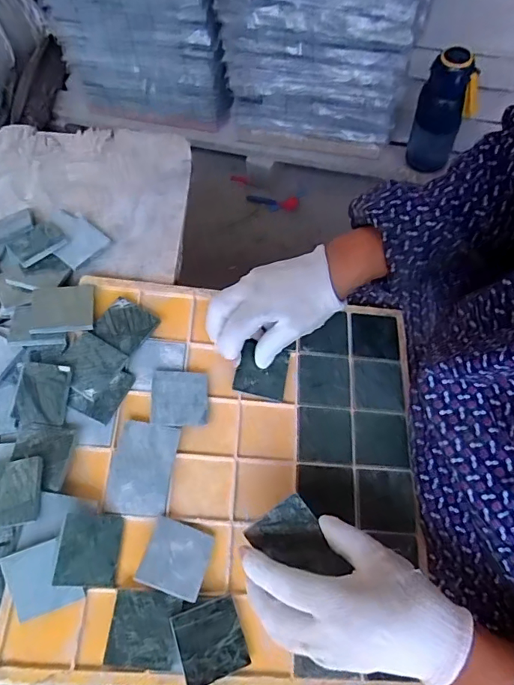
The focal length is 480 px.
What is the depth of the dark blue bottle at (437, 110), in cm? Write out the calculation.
Edges: (469, 51), (418, 172)
Actual size ~ 24.7 cm
Apparent size = sqrt((469 - 418)**2 + (172 - 51)**2) = 131 px
Depth = focal length * actual size / apparent size = 480 * 24.7 / 131 = 90.5 cm
